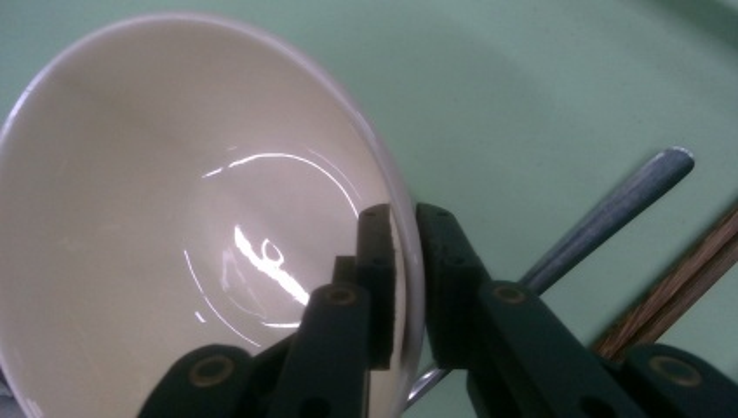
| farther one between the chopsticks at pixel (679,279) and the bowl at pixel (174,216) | The bowl. |
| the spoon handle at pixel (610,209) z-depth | 0.122 m. |
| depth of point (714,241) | 0.113 m. |
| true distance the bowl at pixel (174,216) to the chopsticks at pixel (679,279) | 0.189 m. |
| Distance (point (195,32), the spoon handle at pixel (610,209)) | 0.134 m. |
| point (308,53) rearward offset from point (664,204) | 0.024 m. |
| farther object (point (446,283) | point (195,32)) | Point (195,32). |
